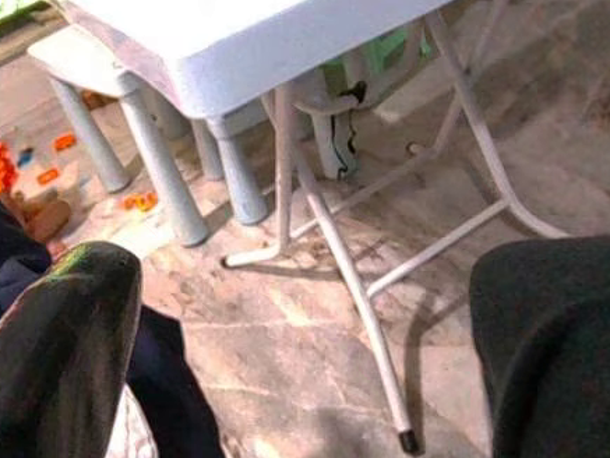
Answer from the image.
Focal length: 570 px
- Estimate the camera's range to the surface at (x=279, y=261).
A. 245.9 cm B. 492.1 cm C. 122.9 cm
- C.
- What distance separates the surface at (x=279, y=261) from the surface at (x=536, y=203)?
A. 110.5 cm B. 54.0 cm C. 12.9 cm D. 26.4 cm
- B.
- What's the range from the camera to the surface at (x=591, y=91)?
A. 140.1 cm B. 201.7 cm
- A.
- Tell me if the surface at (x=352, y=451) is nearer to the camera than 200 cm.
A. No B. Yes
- B.
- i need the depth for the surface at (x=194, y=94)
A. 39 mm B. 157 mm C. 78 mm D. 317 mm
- D.
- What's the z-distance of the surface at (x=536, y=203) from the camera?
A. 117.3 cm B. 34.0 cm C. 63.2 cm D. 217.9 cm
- A.
